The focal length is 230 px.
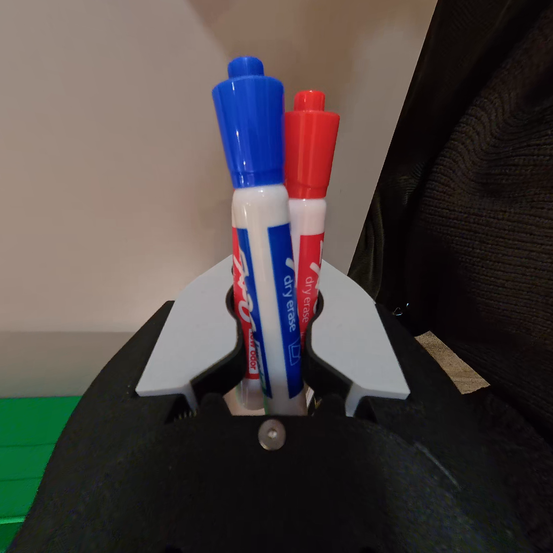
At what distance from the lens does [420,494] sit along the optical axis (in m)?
0.042

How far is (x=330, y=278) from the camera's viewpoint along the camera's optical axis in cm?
10.8

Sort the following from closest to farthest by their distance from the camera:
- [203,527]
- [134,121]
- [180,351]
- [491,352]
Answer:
[203,527] → [180,351] → [134,121] → [491,352]

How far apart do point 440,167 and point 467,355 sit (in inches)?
7.21

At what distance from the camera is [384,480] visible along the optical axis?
44mm

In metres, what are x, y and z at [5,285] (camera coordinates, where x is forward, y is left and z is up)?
(0.185, 0.217, -0.007)

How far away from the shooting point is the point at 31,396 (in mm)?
236

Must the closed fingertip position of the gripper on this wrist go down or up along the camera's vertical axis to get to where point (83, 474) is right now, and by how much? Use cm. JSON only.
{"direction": "down", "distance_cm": 4.9}

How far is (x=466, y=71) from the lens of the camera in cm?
18.8

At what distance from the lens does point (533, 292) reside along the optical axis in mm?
175

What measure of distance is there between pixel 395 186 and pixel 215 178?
7.08 inches

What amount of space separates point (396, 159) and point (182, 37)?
0.641ft

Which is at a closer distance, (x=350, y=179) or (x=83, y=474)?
(x=83, y=474)

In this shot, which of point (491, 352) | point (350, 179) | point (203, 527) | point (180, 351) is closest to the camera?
point (203, 527)

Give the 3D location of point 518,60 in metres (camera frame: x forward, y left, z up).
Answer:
(0.171, -0.178, 0.160)

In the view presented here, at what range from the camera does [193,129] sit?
0.155m

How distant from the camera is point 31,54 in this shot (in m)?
0.131

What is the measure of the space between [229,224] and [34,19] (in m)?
0.148

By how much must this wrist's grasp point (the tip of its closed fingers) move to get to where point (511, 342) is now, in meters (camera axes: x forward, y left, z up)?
(0.048, -0.197, -0.064)

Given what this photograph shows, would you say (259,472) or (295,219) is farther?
(295,219)

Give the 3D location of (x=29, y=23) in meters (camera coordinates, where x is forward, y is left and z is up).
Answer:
(0.126, 0.134, 0.138)

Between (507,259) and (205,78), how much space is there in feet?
0.823

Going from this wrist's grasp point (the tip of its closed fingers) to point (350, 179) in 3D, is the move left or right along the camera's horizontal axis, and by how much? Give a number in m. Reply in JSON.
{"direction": "right", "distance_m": 0.059}

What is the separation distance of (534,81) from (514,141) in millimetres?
44

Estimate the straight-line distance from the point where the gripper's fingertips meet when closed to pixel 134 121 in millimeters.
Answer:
128

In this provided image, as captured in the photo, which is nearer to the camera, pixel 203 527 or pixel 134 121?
pixel 203 527

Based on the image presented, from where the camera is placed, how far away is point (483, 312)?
203 millimetres
